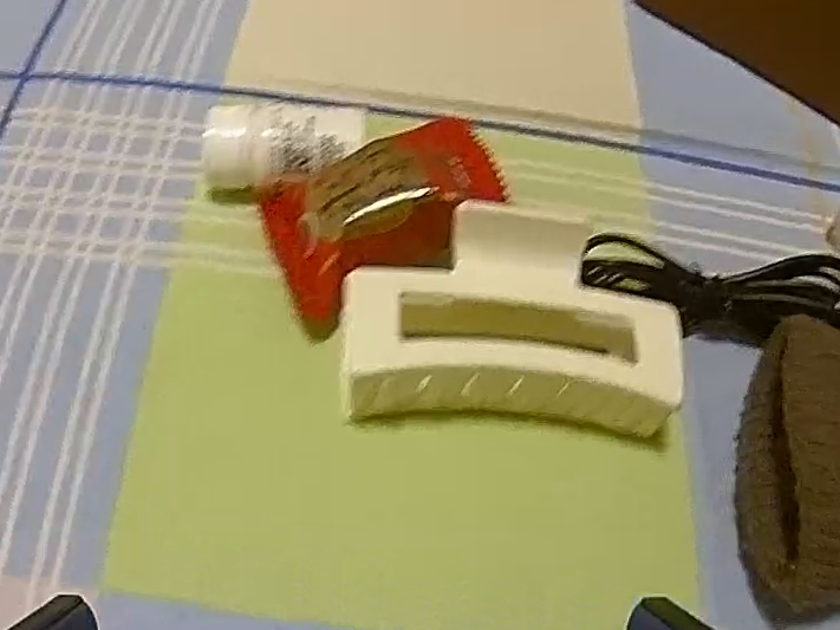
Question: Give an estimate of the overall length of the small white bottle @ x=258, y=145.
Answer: 0.046 m or so.

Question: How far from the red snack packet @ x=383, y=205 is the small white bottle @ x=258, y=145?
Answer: ~0.045 m

